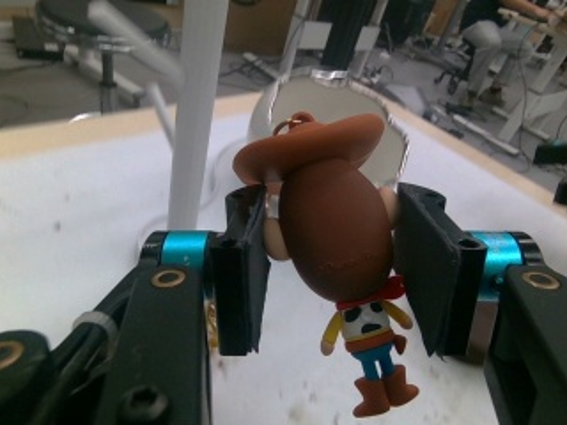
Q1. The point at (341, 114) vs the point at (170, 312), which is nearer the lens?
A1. The point at (170, 312).

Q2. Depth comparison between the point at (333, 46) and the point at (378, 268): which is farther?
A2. The point at (333, 46).

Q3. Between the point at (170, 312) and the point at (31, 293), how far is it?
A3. 8.6 inches.

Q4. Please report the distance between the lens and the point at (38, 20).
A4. 36.6 inches.

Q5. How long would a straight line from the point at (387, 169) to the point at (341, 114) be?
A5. 2.7 inches.

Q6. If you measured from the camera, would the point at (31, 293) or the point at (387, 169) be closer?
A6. The point at (31, 293).

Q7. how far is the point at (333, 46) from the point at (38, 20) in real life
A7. 36.9 inches.

